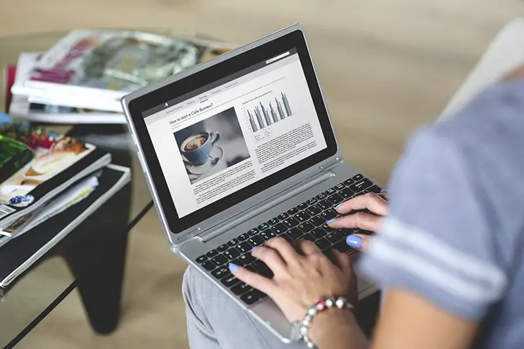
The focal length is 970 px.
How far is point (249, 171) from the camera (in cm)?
110.1
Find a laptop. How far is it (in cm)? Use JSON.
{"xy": [245, 163], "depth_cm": 109.8}
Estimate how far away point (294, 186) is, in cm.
113.1
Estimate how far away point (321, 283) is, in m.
0.963
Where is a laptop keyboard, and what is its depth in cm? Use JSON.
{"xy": [290, 231], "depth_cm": 107.3}
